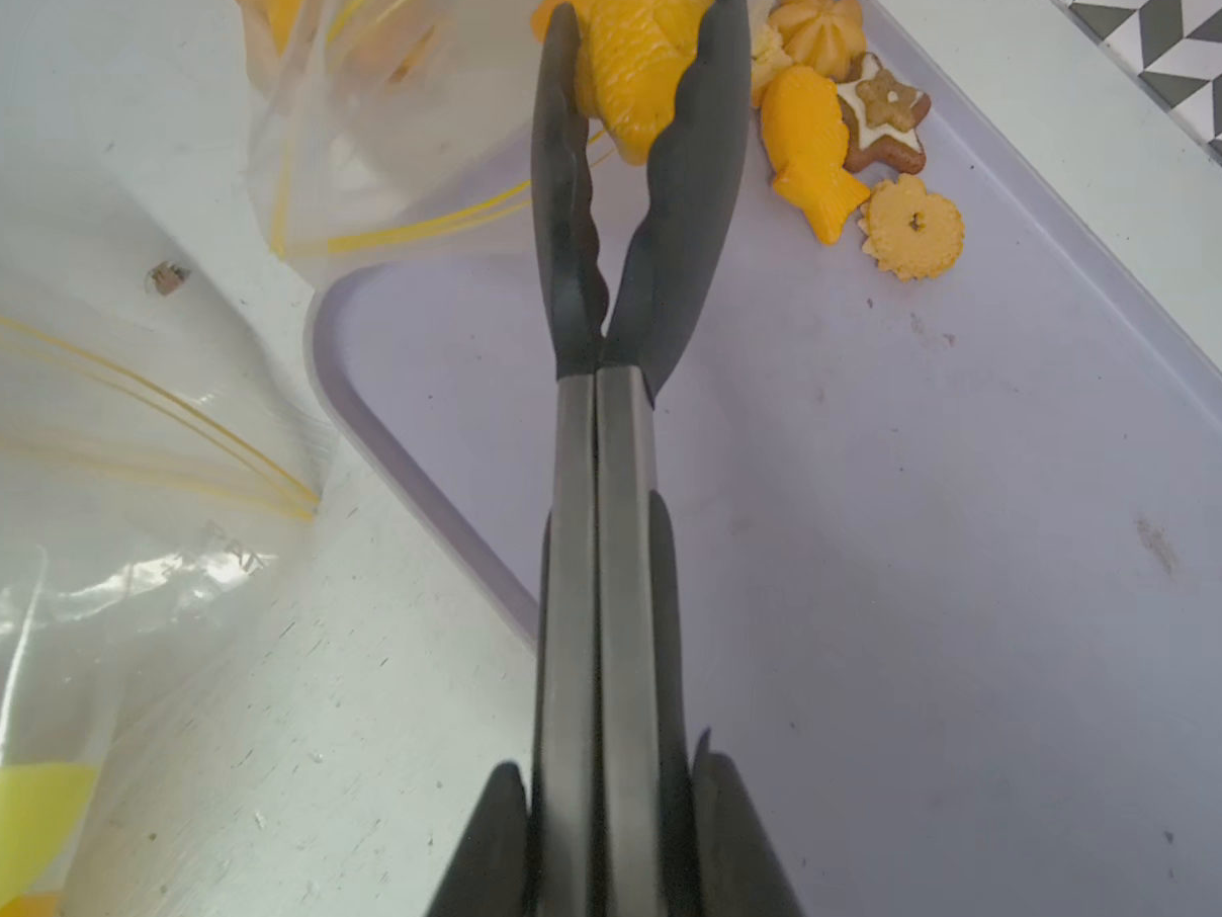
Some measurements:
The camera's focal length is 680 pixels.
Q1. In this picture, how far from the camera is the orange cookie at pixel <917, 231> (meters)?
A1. approximately 0.278 m

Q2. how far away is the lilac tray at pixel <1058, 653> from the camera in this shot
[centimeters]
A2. approximately 25.2 cm

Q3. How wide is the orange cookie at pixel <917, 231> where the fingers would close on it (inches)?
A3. approximately 1.7 in

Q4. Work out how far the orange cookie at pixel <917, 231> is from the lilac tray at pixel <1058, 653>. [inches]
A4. approximately 6.2 in

